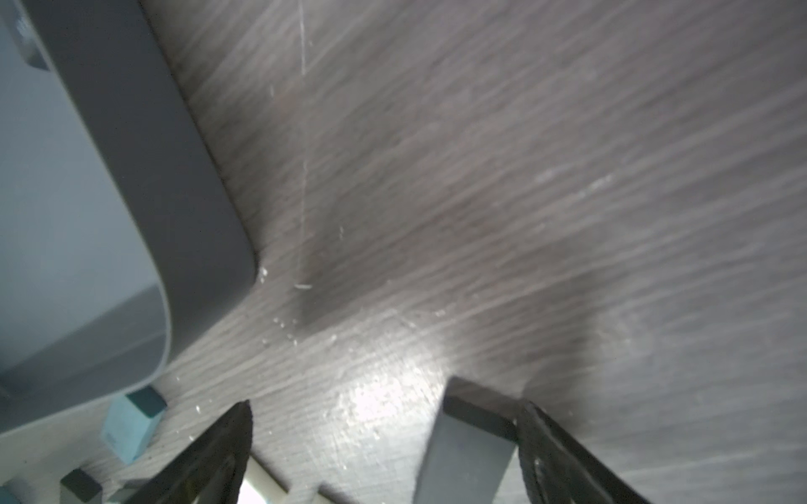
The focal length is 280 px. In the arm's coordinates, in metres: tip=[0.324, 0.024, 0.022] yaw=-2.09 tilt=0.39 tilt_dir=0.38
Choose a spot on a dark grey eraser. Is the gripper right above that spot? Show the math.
Dark grey eraser: pixel (469, 441)
Where the gripper would land: (402, 389)
Offset right in the picture: about 0.026 m
Offset up in the picture: about -0.011 m
Picture right, in the arm's axes = (cos(yaw), sin(yaw)) = (cos(-2.09), sin(-2.09)) = (-0.496, -0.868)
Picture up, in the arm's axes = (-sin(yaw), cos(yaw)) = (0.868, -0.496)
Move = offset right * picture right + offset up * picture up = 0.026 * (-0.496, -0.868) + (-0.011) * (0.868, -0.496) = (-0.022, -0.017) m
Target = tip + move = (0.324, 0.024) + (-0.022, -0.017) = (0.302, 0.007) m
Length of the move = sqrt((-0.022)^2 + (-0.017)^2) = 0.028 m
Lined up (within 0.02 m)? 0.028 >= 0.02, so no
